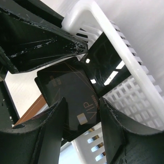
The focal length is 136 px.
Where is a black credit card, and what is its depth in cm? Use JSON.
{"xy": [72, 91], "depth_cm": 14.4}
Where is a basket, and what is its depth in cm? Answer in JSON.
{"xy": [114, 43], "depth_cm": 9.6}
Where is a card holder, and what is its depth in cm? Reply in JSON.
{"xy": [32, 109], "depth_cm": 18.0}
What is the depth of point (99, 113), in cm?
14.1
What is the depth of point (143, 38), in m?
0.15
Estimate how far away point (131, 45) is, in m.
0.15
